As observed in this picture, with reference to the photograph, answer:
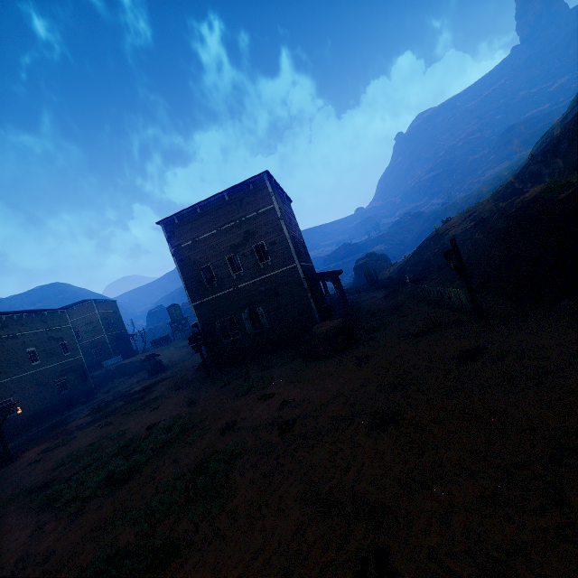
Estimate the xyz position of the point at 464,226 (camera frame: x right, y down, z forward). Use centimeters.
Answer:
(1663, -594, 2736)

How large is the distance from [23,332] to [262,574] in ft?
121

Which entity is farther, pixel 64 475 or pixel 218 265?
pixel 218 265

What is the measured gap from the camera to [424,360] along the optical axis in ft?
29.6

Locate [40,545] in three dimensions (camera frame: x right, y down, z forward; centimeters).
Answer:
(-595, 613, 691)

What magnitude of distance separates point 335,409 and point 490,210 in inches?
1007

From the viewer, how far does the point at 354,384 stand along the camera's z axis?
9.27 m

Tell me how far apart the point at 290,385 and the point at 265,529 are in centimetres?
668

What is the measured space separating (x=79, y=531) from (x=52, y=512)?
8.53ft

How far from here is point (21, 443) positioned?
21.2 m

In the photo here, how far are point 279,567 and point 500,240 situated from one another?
1486 cm

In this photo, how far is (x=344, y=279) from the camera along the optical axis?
261 ft

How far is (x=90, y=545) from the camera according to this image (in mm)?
6148

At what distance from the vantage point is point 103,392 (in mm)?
32469

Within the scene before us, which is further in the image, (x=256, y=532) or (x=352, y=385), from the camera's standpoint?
(x=352, y=385)

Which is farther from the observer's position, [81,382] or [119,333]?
[119,333]

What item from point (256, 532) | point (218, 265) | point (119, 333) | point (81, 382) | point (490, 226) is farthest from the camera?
point (119, 333)

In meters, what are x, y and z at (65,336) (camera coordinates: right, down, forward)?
(-26.39, 5.60, 34.12)

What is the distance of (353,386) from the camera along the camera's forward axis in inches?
357

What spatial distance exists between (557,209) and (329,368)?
32.5ft

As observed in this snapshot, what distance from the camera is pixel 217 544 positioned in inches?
193

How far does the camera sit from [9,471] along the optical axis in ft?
48.1

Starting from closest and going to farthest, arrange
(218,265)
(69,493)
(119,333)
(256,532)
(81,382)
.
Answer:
(256,532), (69,493), (218,265), (81,382), (119,333)
